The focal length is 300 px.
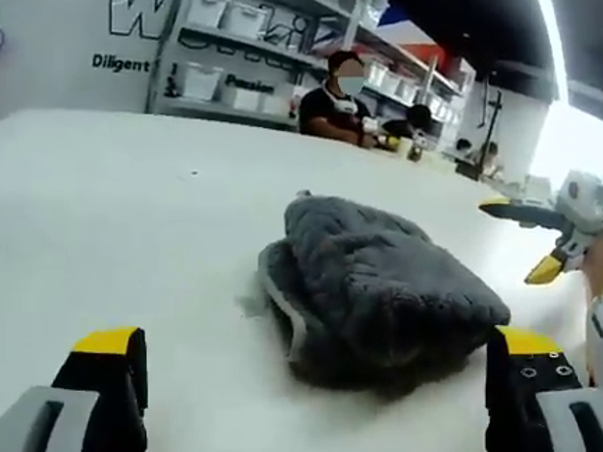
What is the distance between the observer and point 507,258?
486mm

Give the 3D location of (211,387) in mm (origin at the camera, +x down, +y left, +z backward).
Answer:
(94, 53, -148)

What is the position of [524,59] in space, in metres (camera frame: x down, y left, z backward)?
(-2.644, -3.616, -3.210)

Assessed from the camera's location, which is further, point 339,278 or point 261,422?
point 339,278

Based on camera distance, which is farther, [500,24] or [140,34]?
[500,24]

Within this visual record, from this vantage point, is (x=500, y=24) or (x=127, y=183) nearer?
(x=127, y=183)

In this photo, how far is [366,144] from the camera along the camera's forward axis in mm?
1464

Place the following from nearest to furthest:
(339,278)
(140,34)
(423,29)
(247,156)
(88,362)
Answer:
(88,362)
(339,278)
(247,156)
(140,34)
(423,29)

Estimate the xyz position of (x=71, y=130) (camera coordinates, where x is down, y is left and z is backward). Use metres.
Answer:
(-0.200, 0.521, -0.491)

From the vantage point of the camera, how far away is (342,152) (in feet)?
3.56

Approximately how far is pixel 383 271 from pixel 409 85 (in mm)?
3728

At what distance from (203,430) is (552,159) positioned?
6.13m

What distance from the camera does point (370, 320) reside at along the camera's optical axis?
150 millimetres

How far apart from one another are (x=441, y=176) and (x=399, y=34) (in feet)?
11.27

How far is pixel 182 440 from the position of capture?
11.1cm

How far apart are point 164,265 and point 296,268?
114 mm

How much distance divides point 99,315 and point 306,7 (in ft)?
9.98

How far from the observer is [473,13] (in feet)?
8.58

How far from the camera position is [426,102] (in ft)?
11.28

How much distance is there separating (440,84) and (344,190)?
4.40 m

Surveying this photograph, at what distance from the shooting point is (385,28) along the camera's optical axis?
333.7 centimetres

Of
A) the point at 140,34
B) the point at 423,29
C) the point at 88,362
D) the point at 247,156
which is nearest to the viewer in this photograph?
the point at 88,362

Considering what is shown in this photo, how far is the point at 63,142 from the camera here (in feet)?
1.35
